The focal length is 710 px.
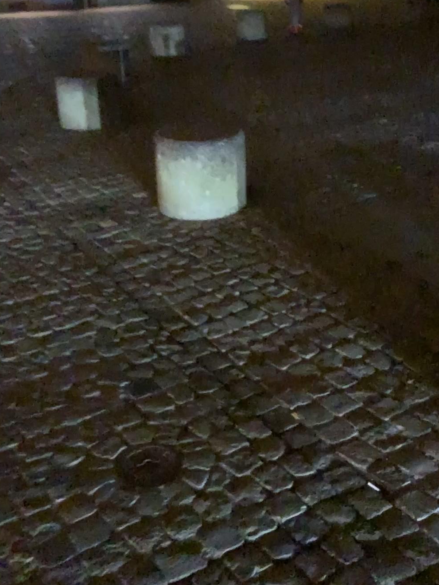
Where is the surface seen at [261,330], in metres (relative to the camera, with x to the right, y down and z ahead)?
(0.16, 0.14, 2.66)

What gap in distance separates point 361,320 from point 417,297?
0.30 metres

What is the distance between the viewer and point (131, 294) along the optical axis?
295 cm

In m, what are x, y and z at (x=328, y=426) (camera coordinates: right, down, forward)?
(0.33, 0.40, 2.14)

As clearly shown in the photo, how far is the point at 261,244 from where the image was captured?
3.37 meters

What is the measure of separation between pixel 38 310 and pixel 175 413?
0.90 m

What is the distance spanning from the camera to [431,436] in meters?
2.07

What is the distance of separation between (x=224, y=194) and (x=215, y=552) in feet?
7.52

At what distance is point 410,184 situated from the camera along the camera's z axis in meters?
4.02

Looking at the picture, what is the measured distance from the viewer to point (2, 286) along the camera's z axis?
303cm

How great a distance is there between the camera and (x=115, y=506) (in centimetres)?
184

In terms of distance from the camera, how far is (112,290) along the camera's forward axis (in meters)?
2.98

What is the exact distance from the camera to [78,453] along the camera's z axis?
2.03 meters

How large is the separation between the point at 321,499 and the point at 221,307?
110 cm

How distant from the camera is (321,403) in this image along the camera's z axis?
225 centimetres

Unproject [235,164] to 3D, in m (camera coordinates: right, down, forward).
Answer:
(0.08, -0.68, 3.72)

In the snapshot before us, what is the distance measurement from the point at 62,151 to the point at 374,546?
151 inches
